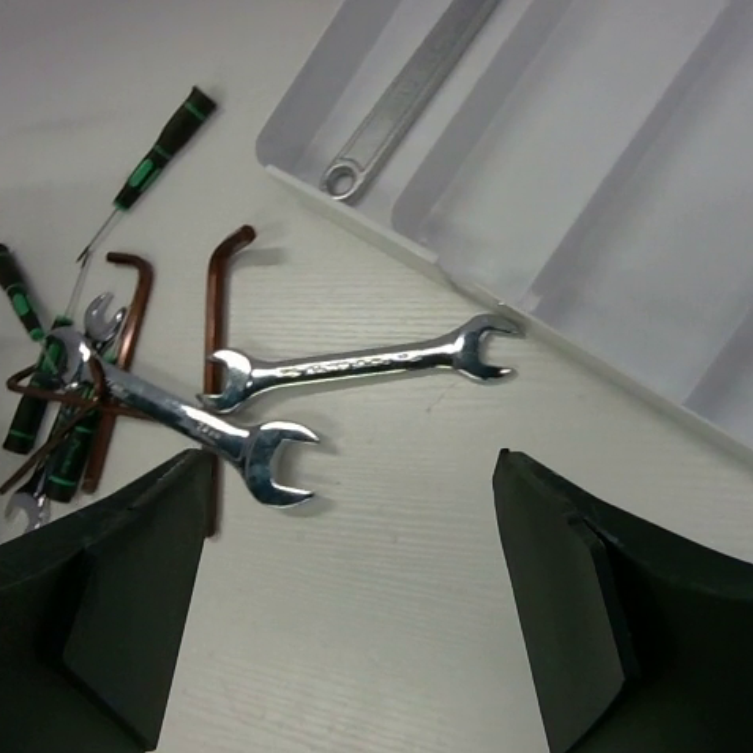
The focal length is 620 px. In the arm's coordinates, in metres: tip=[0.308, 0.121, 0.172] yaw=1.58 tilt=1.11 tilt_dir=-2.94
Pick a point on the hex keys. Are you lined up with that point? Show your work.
Hex keys: pixel (221, 316)
Where the gripper would land if it went straight down: (485, 487)
Gap right in the image ≈ -0.153 m
Gap up in the image ≈ 0.105 m
Image right, in the arm's axes = (cos(yaw), sin(yaw)) = (cos(1.58), sin(1.58)) = (-0.009, 1.000)
Image up, in the arm's axes = (-sin(yaw), cos(yaw)) = (-1.000, -0.009)
Move = gap right × image right + gap up × image up = -0.153 × (-0.009, 1.000) + 0.105 × (-1.000, -0.009) = (-0.104, -0.154) m
Goal = tip + move = (0.308, 0.121) + (-0.104, -0.154) = (0.204, -0.033) m
Distance to move = √((-0.104)² + (-0.154)²) = 0.186 m
Lined up (within 0.02 m)? 0.186 ≥ 0.02, so no
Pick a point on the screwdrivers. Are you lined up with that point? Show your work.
Screwdrivers: pixel (158, 150)
Where the gripper would land if it went straight down: (485, 487)
Gap right in the image ≈ -0.201 m
Gap up in the image ≈ 0.224 m
Image right, in the arm's axes = (cos(yaw), sin(yaw)) = (cos(1.58), sin(1.58)) = (-0.009, 1.000)
Image up, in the arm's axes = (-sin(yaw), cos(yaw)) = (-1.000, -0.009)
Move = gap right × image right + gap up × image up = -0.201 × (-0.009, 1.000) + 0.224 × (-1.000, -0.009) = (-0.222, -0.203) m
Goal = tip + move = (0.308, 0.121) + (-0.222, -0.203) = (0.086, -0.082) m
Distance to move = √((-0.222)² + (-0.203)²) = 0.301 m
Lined up (within 0.02 m)? 0.301 ≥ 0.02, so no
